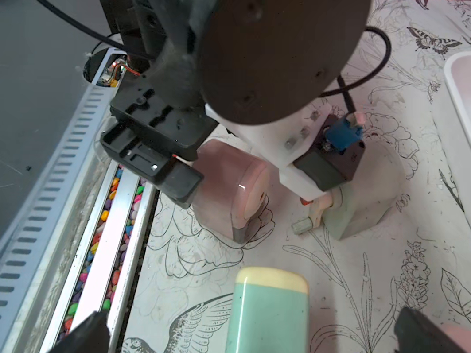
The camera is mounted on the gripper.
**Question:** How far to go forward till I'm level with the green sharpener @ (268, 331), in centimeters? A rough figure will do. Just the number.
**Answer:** 6

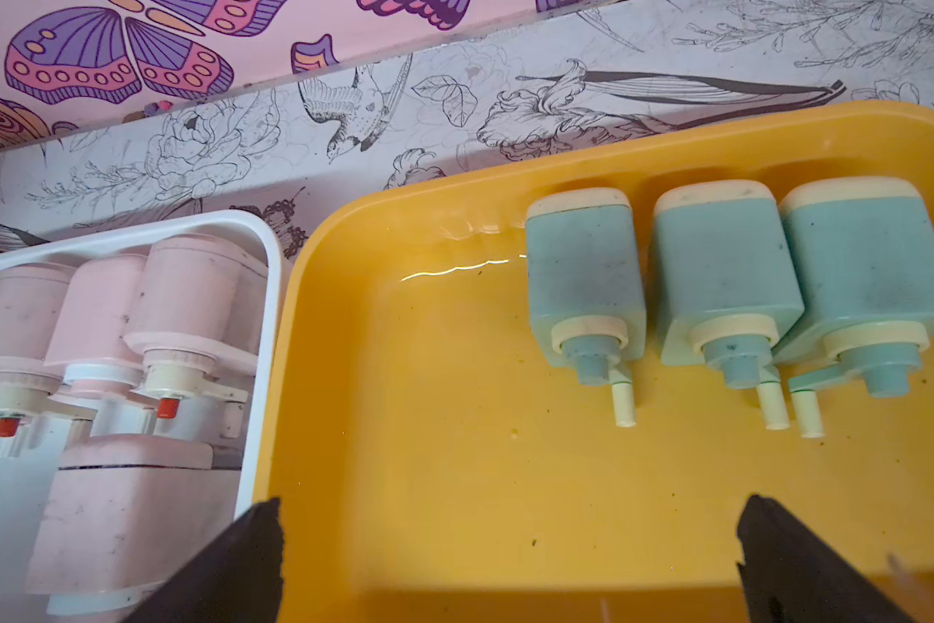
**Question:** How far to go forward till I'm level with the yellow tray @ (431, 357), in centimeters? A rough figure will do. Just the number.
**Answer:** 18

